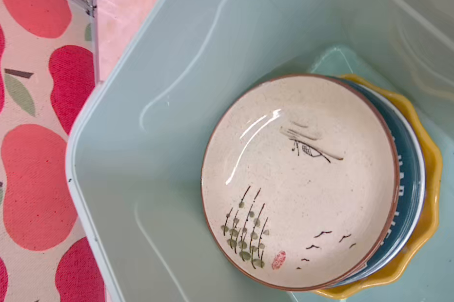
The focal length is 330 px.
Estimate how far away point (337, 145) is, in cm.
28.8
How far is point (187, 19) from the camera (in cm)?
23.5
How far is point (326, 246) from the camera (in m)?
0.286
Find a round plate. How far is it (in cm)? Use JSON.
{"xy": [299, 174], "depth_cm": 31.0}
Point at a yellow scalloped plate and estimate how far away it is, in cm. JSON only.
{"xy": [387, 275], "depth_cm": 27.3}
